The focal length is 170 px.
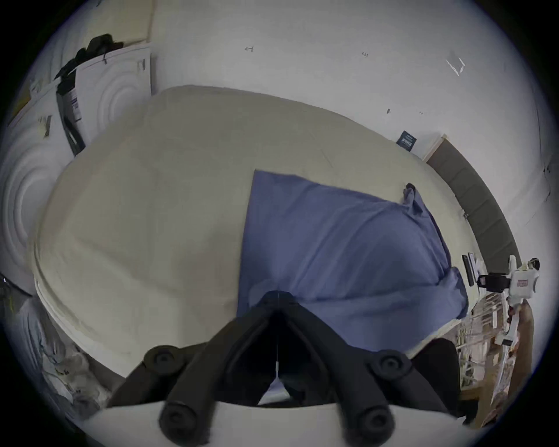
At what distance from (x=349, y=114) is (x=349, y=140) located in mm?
524

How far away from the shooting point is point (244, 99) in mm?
636

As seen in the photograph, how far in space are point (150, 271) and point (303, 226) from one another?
0.835 ft

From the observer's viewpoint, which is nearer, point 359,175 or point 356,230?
point 356,230

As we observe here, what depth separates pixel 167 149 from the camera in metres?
0.312

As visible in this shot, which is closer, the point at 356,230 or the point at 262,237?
the point at 262,237

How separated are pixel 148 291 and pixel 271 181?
28.9 centimetres

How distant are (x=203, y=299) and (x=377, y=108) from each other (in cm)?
132.9

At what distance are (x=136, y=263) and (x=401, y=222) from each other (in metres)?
0.582

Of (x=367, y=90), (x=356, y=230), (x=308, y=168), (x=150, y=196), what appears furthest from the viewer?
(x=367, y=90)

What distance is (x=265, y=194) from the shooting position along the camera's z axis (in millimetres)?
302

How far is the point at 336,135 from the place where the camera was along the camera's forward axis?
1.915ft

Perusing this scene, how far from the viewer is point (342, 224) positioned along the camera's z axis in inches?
12.14

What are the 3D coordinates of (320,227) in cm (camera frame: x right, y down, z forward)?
(7.3, 0.6, 29.1)

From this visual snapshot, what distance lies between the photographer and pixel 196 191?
27.0 centimetres

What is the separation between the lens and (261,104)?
2.035 ft

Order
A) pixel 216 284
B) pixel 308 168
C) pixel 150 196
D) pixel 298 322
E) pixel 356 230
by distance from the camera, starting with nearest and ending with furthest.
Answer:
pixel 298 322 → pixel 216 284 → pixel 150 196 → pixel 356 230 → pixel 308 168

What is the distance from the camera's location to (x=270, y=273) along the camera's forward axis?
0.748ft

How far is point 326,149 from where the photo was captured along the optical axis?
467mm

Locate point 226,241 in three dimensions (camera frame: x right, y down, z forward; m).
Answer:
(-0.080, 0.026, 0.237)

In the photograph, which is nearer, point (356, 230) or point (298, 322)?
point (298, 322)

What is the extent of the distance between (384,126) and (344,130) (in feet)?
1.921

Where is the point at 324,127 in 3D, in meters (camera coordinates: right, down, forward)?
(0.187, -0.412, 0.606)
